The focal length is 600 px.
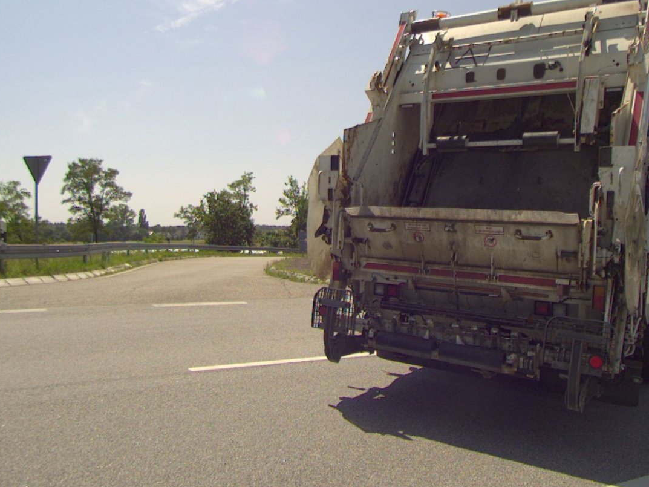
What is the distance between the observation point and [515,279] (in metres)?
4.34

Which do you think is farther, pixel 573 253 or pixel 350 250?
pixel 350 250

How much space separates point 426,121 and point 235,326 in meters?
3.55

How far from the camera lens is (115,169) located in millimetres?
40821

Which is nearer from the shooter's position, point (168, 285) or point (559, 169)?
point (559, 169)

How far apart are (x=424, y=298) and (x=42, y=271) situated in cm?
1163

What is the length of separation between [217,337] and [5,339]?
7.72 feet

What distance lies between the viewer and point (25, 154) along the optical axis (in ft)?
50.3

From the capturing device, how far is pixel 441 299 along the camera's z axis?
4.88 metres

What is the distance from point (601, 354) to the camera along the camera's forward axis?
4025 mm

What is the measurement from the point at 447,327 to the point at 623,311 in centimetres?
126

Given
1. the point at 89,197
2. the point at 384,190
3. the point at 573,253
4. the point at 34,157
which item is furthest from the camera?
the point at 89,197

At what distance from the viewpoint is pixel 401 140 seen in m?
5.61

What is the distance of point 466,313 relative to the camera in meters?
4.75

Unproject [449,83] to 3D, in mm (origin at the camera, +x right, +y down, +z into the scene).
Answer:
(1146, -1407, 5490)

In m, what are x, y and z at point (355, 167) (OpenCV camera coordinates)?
(0.29, -0.68, 5.54)

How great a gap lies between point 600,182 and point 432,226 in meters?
1.15

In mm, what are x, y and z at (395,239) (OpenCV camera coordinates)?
(550, -31, 4680)

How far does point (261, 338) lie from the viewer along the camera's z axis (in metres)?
7.22

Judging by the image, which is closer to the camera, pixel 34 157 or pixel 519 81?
pixel 519 81

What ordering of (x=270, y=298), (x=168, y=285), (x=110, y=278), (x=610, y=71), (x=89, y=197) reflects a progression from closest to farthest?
1. (x=610, y=71)
2. (x=270, y=298)
3. (x=168, y=285)
4. (x=110, y=278)
5. (x=89, y=197)

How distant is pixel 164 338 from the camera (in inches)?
273

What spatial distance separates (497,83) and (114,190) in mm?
38593
